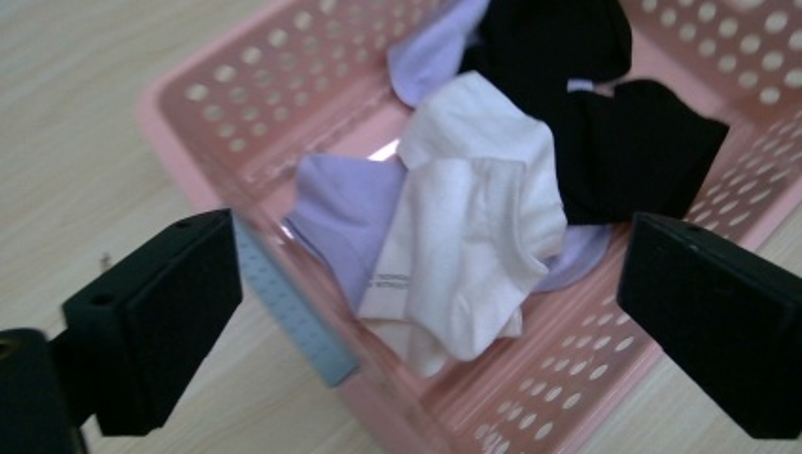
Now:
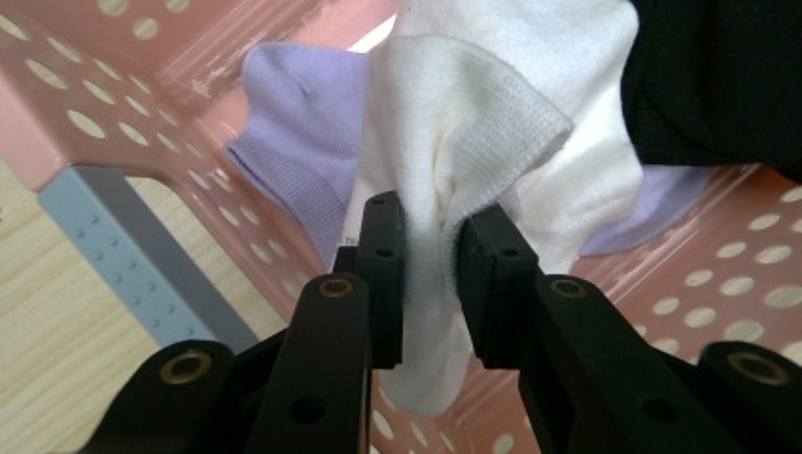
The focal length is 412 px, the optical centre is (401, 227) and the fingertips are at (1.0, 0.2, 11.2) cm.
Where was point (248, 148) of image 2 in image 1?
[298, 219]
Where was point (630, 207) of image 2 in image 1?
[560, 246]
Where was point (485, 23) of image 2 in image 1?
[462, 141]
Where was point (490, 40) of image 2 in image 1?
[468, 150]
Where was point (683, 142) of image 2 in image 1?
[582, 209]
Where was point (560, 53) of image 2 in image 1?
[509, 154]
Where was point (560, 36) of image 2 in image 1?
[507, 145]
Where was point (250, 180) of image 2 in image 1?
[299, 241]
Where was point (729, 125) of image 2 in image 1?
[608, 197]
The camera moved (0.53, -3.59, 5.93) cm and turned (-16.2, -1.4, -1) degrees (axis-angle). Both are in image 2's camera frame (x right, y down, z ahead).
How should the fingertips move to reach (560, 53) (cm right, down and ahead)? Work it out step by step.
In image 1: (509, 154)
Lens distortion: small
With the camera's turn undone = (509, 154) rotated by (16.2, 1.4, 1) degrees = (534, 25)
Disparity in y = 25 - 53 = -28 px
Pixels from centre = 25 - 227 = -202 px
Depth = (focal length * move down - pixels from centre * move ahead) / disparity = (412 * (-3.59) - (-202) * 5.93) / (-28) = (-1479.08 - (-1197.86)) / (-28) = -281.22 / (-28) = 10.0 cm
Right of the camera = (x - centre x) * depth / focal length = (560 - 401) * 10.0 / 412 = 3.9 cm
Down from the camera = (y - centre y) * depth / focal length = (53 - 227) * 10.0 / 412 = -4.2 cm
Offset = (right, down, depth) - fingertips = (3.9, -4.2, 10.0) - (1.0, 0.2, 11.2) = (2.9, -4.4, -1.2) cm
Between the fingers? no
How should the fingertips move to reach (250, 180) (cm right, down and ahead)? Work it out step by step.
In image 1: (299, 241)
Lens distortion: small
With the camera's turn undone = (299, 241) rotated by (16.2, 1.4, 1) degrees = (307, 121)
Disparity in y = 121 - 180 = -59 px
Pixels from centre = 121 - 227 = -106 px
Depth = (focal length * move down - pixels from centre * move ahead) / disparity = (412 * (-3.59) - (-106) * 5.93) / (-59) = (-1479.08 - (-628.58)) / (-59) = -850.5 / (-59) = 14.4 cm
Right of the camera = (x - centre x) * depth / focal length = (250 - 401) * 14.4 / 412 = -5.3 cm
Down from the camera = (y - centre y) * depth / focal length = (180 - 227) * 14.4 / 412 = -1.6 cm
Offset = (right, down, depth) - fingertips = (-5.3, -1.6, 14.4) - (1.0, 0.2, 11.2) = (-6.3, -1.8, 3.2) cm
Between the fingers? no
